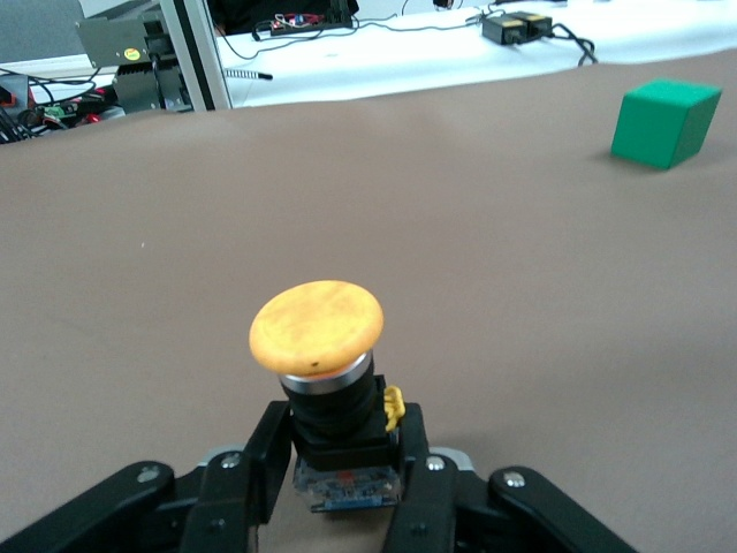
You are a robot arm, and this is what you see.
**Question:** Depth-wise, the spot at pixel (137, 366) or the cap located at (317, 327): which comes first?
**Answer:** The cap located at (317, 327).

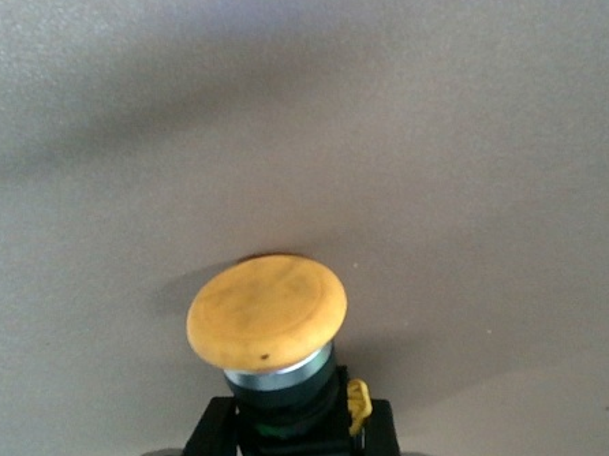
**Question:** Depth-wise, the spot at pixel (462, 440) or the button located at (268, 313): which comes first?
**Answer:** The button located at (268, 313).

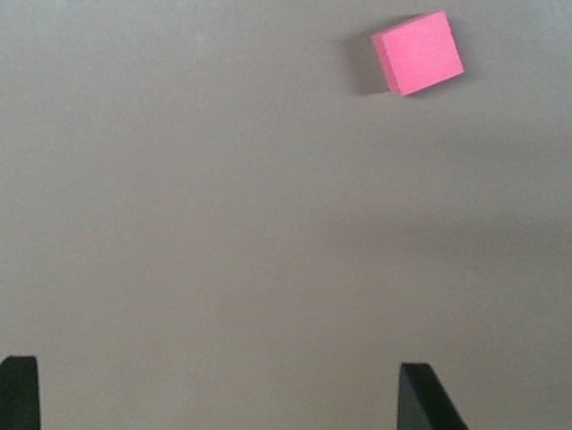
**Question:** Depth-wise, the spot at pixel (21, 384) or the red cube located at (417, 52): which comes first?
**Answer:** The spot at pixel (21, 384).

